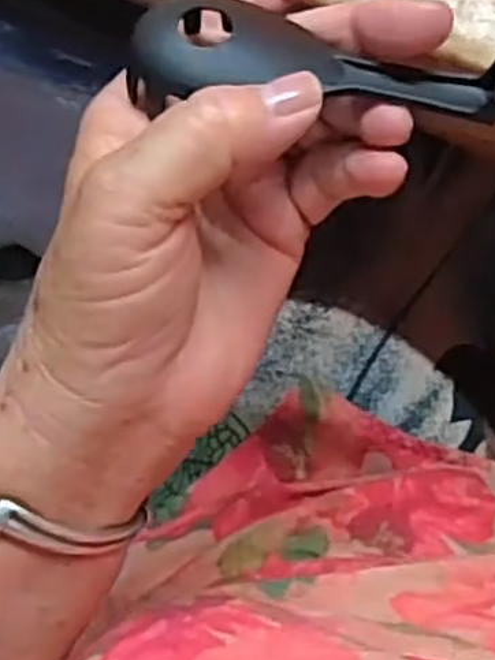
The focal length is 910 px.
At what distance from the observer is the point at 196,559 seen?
0.39 meters

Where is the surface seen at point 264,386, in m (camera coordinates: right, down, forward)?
(0.008, 0.024, 0.424)

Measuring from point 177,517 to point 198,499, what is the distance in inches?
0.48

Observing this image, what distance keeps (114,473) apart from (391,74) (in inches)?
5.18

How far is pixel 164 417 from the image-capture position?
24.9 cm

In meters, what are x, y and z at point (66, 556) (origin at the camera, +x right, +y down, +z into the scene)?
(-0.051, 0.063, 0.270)

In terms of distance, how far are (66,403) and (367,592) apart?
13.3 centimetres

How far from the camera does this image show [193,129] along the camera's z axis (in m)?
0.21

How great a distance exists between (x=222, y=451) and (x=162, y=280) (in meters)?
0.21

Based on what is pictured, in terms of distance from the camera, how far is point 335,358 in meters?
0.42

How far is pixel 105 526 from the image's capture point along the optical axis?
26.8cm

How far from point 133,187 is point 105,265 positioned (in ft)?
0.07

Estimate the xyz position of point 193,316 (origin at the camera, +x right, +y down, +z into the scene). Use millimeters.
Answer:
(-14, -4, 243)

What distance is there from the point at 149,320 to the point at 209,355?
28mm

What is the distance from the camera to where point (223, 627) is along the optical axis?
27.7 cm

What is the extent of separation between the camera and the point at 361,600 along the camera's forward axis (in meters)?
0.31

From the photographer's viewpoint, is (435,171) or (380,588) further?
(435,171)

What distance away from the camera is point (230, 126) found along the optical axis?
0.21 meters

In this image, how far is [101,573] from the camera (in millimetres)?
281
